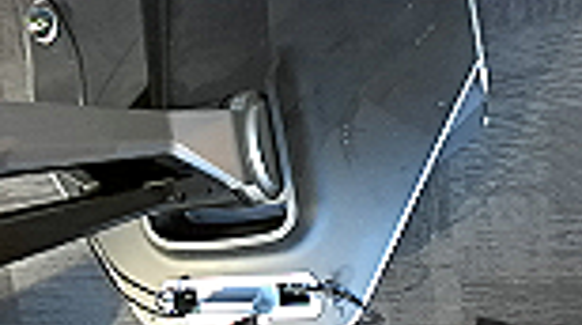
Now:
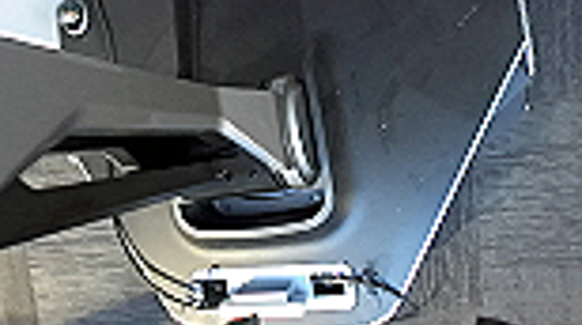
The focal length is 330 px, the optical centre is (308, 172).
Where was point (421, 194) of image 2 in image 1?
[381, 207]
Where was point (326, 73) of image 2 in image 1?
[291, 88]
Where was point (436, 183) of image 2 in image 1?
[395, 195]
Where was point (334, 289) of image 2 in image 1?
[301, 297]
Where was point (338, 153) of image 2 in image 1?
[300, 166]
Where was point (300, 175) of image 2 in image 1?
[262, 190]
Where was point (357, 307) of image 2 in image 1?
[323, 315]
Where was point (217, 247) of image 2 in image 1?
[187, 258]
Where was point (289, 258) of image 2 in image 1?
[255, 269]
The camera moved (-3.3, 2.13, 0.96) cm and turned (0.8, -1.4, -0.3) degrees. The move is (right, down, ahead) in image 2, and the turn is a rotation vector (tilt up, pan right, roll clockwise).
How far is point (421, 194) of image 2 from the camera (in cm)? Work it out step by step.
Same point in image 1: (381, 207)
Lens distortion: small
With the camera's turn undone = (381, 207) rotated by (-0.8, 1.4, 0.3) degrees = (389, 212)
Shift in x = 389 − 421 = -32 px
Pixels from centre = 389 − 308 = 81 px
Depth = (focal length × move right − pixels from centre × move ahead) ÷ shift = (330 × (-3.3) − 81 × 0.96) ÷ (-32) = (-1089 − 77.76) ÷ (-32) = -1166.76 ÷ (-32) = 36.5 cm
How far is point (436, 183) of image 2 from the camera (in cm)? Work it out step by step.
Same point in image 1: (395, 195)
Lens distortion: small
With the camera's turn undone = (395, 195) rotated by (-0.8, 1.4, 0.3) degrees = (404, 200)
Shift in x = 404 − 436 = -32 px
Pixels from centre = 404 − 308 = 96 px
Depth = (focal length × move right − pixels from centre × move ahead) ÷ shift = (330 × (-3.3) − 96 × 0.96) ÷ (-32) = (-1089 − 92.16) ÷ (-32) = -1181.16 ÷ (-32) = 36.9 cm
